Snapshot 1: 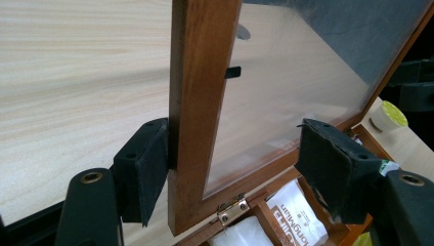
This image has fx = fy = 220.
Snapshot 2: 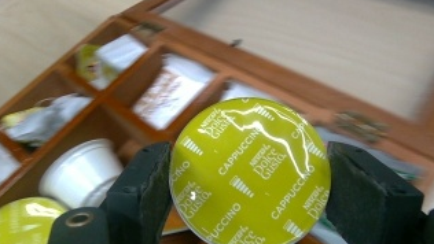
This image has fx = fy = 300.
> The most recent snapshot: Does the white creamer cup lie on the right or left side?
left
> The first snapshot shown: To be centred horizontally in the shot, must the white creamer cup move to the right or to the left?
left
